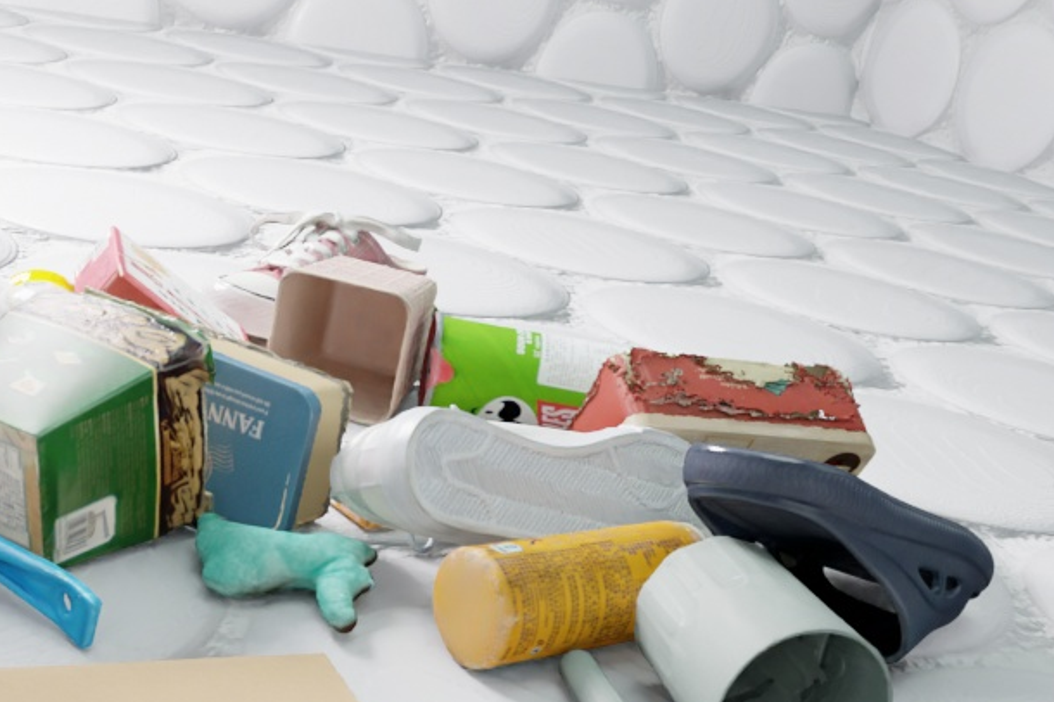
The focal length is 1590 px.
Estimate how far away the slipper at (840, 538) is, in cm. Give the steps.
Opposite edges: (693, 444), (944, 626)
Real size parallel to the image plane: about 16.1 cm
Apparent size = sqrt((944 - 693)^2 + (626 - 444)^2) = 310 px
Distance from the camera = focal length * real size / apparent size = 1590 * 16.1 / 310 = 82.6 cm
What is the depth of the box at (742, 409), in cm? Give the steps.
Opposite edges: (581, 405), (875, 448)
Real size parallel to the image plane: about 18.3 cm
Apparent size = sqrt((875 - 581)^2 + (448 - 405)^2) = 297 px
Distance from the camera = focal length * real size / apparent size = 1590 * 18.3 / 297 = 98.0 cm
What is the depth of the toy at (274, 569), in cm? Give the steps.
Opposite edges: (195, 534), (370, 587)
Real size parallel to the image plane: about 8.9 cm
Apparent size = sqrt((370 - 195)^2 + (587 - 534)^2) = 183 px
Distance from the camera = focal length * real size / apparent size = 1590 * 8.9 / 183 = 77.3 cm
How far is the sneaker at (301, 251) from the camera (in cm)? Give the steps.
Opposite edges: (221, 309), (405, 232)
Real size parallel to the image plane: about 15.1 cm
Apparent size = sqrt((405 - 221)^2 + (309 - 232)^2) = 199 px
Distance from the camera = focal length * real size / apparent size = 1590 * 15.1 / 199 = 120.6 cm
